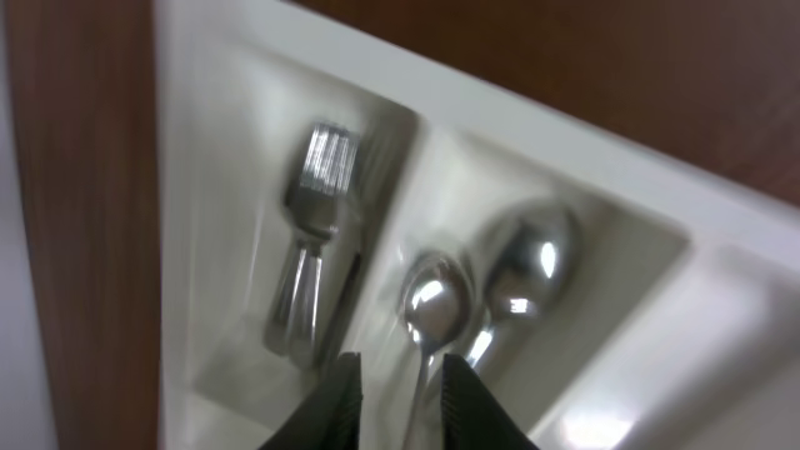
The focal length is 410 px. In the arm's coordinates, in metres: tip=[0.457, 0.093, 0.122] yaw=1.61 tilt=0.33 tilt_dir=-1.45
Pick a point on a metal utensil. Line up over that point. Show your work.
Metal utensil: at (318, 189)
Spot straight below the gripper: (480, 188)
Gap right in the image ≈ -0.086 m
Gap up in the image ≈ -0.008 m
Image right, in the arm's axes = (cos(yaw), sin(yaw)) = (cos(1.61), sin(1.61)) = (-0.039, 0.999)
Image up, in the arm's axes = (-sin(yaw), cos(yaw)) = (-0.999, -0.039)
Move = gap right * image right + gap up * image up = -0.086 * (-0.039, 0.999) + (-0.008) * (-0.999, -0.039) = (0.011, -0.086) m
Goal = tip + move = (0.457, 0.093) + (0.011, -0.086) = (0.468, 0.007) m
Length of the move = sqrt(0.011^2 + (-0.086)^2) = 0.087 m
Already lined up (within 0.02 m)? 0.087 >= 0.02, so no
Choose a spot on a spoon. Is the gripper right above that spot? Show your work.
Spoon: at (438, 294)
Spot straight below the gripper: (480, 188)
Gap right in the image ≈ -0.018 m
Gap up in the image ≈ -0.065 m
Image right, in the arm's axes = (cos(yaw), sin(yaw)) = (cos(1.61), sin(1.61)) = (-0.039, 0.999)
Image up, in the arm's axes = (-sin(yaw), cos(yaw)) = (-0.999, -0.039)
Move = gap right * image right + gap up * image up = -0.018 * (-0.039, 0.999) + (-0.065) * (-0.999, -0.039) = (0.066, -0.015) m
Goal = tip + move = (0.457, 0.093) + (0.066, -0.015) = (0.523, 0.078) m
Length of the move = sqrt(0.066^2 + (-0.015)^2) = 0.068 m
Lined up (within 0.02 m)? 0.068 >= 0.02, so no
